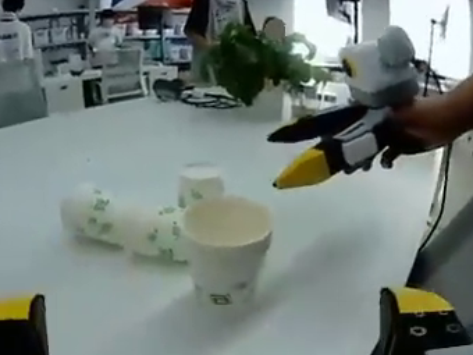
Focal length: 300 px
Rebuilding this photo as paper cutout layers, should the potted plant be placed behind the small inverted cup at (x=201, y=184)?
yes
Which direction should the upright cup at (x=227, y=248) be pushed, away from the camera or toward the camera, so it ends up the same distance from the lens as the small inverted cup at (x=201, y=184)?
away from the camera
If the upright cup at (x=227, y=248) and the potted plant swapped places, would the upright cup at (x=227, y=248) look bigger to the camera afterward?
no
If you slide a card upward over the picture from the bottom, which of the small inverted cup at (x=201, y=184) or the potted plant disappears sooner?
the small inverted cup
